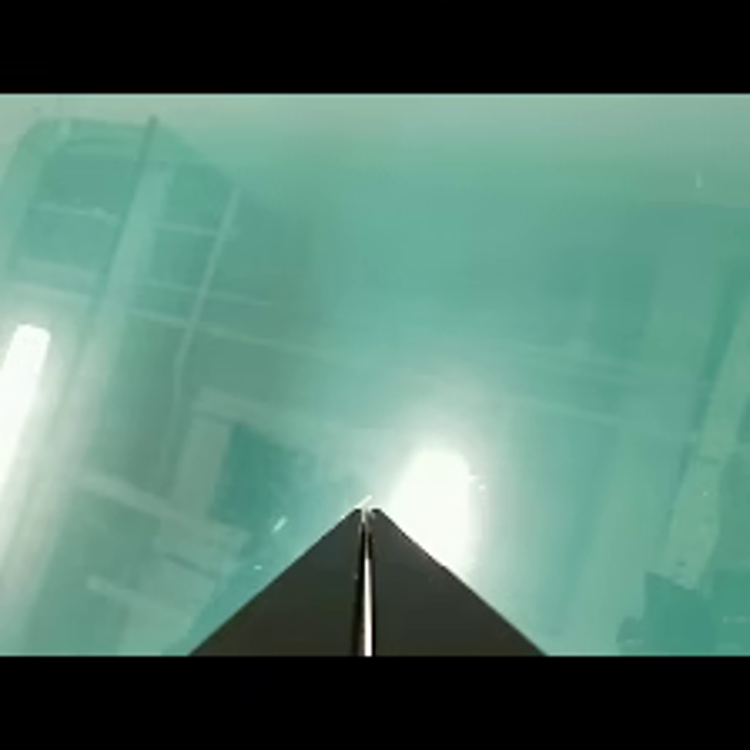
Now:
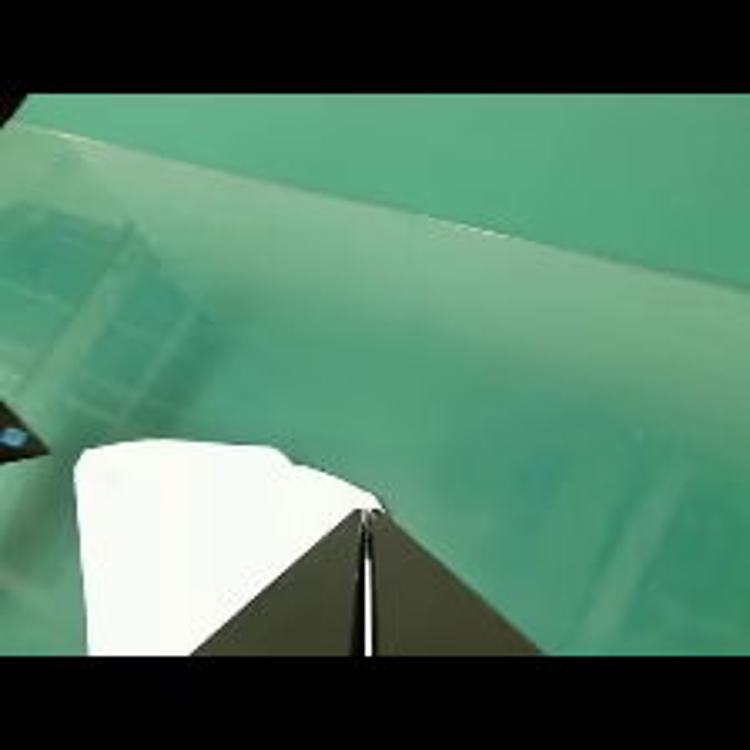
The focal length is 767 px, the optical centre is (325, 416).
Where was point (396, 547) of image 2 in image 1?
on the gripper
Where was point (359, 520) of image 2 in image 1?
on the gripper
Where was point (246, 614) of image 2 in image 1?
on the gripper
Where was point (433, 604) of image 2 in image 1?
on the gripper
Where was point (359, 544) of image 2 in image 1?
on the gripper
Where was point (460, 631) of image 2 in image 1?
on the gripper
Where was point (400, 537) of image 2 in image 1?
on the gripper
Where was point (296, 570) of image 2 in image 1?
on the gripper
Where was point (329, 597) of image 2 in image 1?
on the gripper
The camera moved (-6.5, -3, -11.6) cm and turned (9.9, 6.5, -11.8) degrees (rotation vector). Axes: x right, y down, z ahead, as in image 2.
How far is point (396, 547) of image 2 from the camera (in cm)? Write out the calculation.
Match in image 1: it moves with the camera, so can't triangulate
Depth ≈ 14.3 cm
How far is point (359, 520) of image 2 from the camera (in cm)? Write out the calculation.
Match in image 1: it moves with the camera, so can't triangulate
Depth ≈ 15.9 cm
